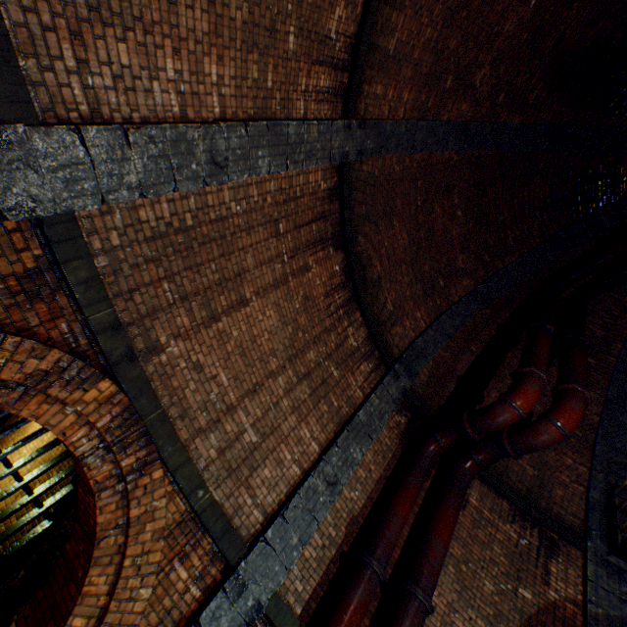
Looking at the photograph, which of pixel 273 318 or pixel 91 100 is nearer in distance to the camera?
pixel 91 100

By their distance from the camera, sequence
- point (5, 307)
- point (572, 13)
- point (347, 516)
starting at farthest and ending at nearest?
point (572, 13)
point (347, 516)
point (5, 307)

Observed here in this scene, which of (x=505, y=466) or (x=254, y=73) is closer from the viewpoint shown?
(x=254, y=73)

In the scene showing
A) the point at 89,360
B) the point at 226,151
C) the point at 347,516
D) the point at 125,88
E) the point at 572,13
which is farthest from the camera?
the point at 572,13

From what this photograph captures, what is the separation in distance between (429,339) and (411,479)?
3867mm

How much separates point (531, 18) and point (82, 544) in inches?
487

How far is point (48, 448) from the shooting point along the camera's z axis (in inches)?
209

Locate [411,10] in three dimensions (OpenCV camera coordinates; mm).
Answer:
(1774, -5463, 5648)

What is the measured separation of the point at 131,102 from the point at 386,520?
6.78m

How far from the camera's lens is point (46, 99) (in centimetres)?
257

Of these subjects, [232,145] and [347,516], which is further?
[347,516]

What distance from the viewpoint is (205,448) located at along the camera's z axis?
443cm

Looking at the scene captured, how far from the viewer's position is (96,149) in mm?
2807

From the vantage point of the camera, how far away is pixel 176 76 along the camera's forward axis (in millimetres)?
3273

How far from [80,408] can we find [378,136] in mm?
6872

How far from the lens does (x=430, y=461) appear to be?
643 cm

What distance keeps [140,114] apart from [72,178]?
992mm

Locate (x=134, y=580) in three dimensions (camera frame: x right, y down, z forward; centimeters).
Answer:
(-201, 300, 353)

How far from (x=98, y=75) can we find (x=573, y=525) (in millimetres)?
11190

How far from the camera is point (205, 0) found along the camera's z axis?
3.15 metres

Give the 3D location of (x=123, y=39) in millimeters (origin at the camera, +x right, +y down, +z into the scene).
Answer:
(-1688, -2438, 2791)

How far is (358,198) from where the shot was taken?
7.03m

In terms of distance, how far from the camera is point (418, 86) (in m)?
6.88
